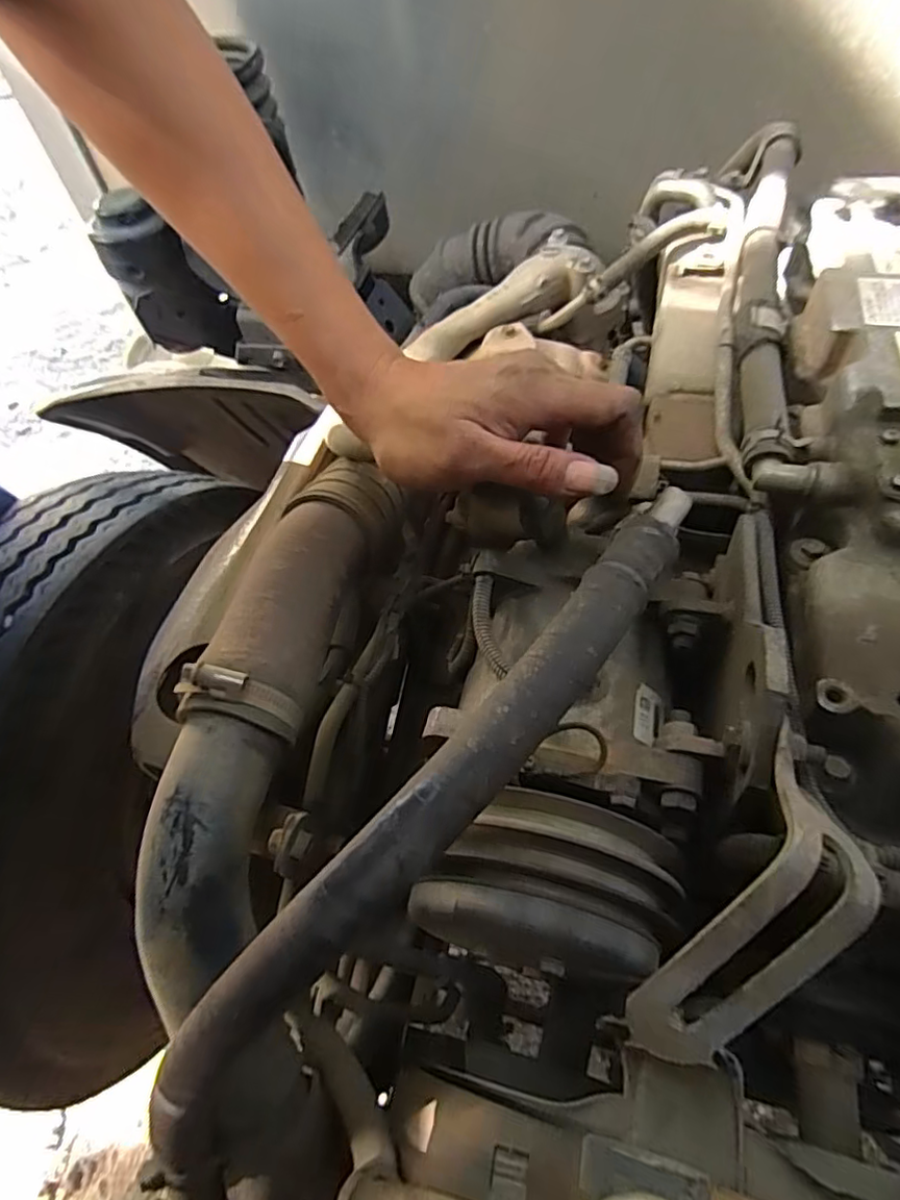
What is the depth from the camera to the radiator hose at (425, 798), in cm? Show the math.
Edge pixels: (679, 492), (150, 1141)
Physical size across the view ≈ 31.2 cm
Size in the image = √((679 − 150)² + (1141 − 492)²) = 837 px
Focal length ≈ 630 px
Depth = focal length × physical size ÷ size in the image = 630 × 31.2 ÷ 837 = 23.5 cm
